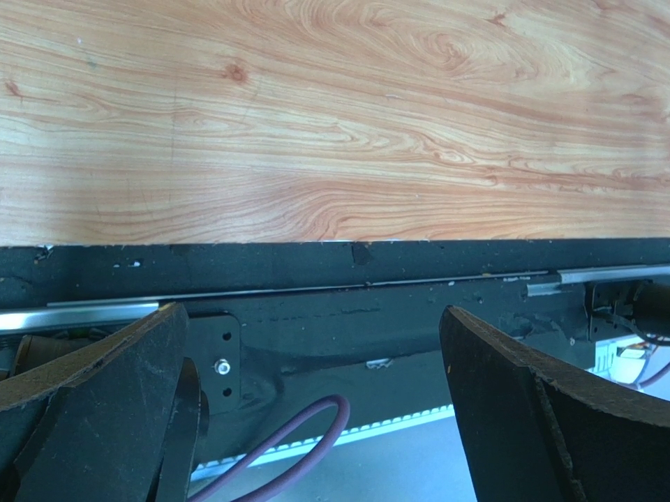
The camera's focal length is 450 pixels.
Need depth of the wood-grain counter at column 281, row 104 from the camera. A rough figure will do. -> 324mm
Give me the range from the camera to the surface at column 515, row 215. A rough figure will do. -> 457mm
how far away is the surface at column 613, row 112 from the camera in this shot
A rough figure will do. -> 524mm
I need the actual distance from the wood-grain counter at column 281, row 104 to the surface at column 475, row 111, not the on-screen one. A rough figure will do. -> 192mm
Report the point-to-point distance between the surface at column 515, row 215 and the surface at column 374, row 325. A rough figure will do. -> 192mm
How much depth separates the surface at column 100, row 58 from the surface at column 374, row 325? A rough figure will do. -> 116mm
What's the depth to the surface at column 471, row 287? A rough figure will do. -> 433mm
